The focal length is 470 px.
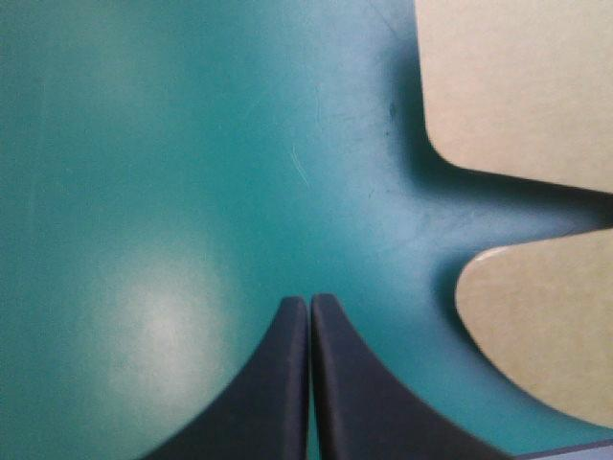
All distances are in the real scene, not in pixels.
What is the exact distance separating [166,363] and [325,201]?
0.370 feet

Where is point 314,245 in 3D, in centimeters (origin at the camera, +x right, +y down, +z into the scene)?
(0.6, 2.0, 23.8)

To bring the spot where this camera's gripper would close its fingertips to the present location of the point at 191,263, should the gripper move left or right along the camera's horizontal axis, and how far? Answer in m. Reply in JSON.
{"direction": "left", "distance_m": 0.058}

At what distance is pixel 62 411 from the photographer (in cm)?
23.7

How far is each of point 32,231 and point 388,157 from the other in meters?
0.188

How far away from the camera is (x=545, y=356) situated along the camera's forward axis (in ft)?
0.645

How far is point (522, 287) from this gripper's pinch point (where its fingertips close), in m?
0.116

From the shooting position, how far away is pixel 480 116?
0.182 m

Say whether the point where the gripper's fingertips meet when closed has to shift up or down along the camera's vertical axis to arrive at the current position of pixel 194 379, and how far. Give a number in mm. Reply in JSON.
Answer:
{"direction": "down", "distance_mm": 54}

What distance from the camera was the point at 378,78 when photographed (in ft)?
0.801

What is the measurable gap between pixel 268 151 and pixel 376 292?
0.294 ft

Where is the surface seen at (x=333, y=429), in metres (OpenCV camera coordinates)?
(0.004, 0.030, 0.065)

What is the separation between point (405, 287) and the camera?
9.15 inches

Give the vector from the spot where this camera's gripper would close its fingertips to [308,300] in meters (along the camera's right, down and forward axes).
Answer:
(0.002, 0.015, 0.114)

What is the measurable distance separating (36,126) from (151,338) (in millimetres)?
129

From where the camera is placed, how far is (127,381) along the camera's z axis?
23.6 centimetres

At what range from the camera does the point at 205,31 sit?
0.254 meters

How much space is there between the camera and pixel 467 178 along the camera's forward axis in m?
0.236

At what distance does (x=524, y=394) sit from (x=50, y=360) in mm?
231

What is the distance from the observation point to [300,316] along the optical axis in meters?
0.102

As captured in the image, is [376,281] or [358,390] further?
[376,281]

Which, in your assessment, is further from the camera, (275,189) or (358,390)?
(275,189)

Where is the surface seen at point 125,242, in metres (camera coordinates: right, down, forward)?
(-0.091, 0.019, 0.245)

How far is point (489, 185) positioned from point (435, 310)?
0.067 metres
